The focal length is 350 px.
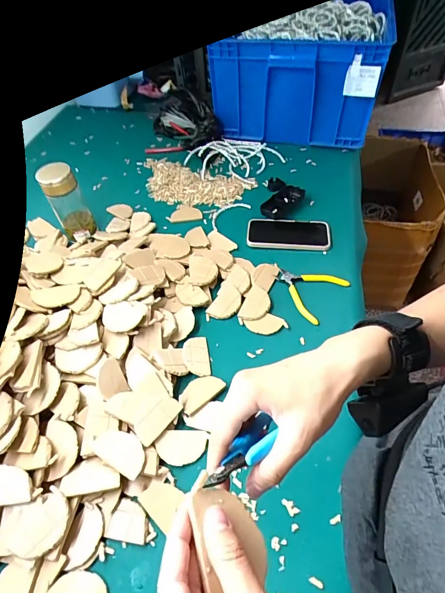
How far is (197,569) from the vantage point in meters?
0.20

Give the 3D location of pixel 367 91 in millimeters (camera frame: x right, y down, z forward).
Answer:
(309, -438, 750)

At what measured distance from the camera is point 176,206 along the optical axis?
0.80 m

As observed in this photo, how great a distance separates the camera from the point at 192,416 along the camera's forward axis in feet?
1.62

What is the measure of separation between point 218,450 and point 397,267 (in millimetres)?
1156

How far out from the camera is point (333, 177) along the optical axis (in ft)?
2.82

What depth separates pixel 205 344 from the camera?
0.57 meters

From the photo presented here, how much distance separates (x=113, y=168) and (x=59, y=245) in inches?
12.46

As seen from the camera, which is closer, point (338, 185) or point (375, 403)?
point (375, 403)

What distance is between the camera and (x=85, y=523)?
422 mm

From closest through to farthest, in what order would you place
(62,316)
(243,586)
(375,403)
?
(243,586) → (375,403) → (62,316)

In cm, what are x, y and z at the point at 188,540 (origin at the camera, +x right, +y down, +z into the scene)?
(-1.9, 13.8, 19.8)

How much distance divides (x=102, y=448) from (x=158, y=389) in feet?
0.33

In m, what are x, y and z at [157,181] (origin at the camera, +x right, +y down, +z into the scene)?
(-0.156, -0.278, 0.848)

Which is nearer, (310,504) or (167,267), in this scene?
(310,504)

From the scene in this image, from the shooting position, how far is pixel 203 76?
41.65 inches

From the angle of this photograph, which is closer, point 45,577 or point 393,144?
point 45,577

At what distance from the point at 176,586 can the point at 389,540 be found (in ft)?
0.51

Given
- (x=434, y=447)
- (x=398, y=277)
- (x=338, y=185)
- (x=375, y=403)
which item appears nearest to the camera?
(x=434, y=447)

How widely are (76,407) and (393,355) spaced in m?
0.40

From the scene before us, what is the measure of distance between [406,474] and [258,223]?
0.57 meters

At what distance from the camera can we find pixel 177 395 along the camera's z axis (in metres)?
0.52

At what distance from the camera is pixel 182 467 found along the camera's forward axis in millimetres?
461
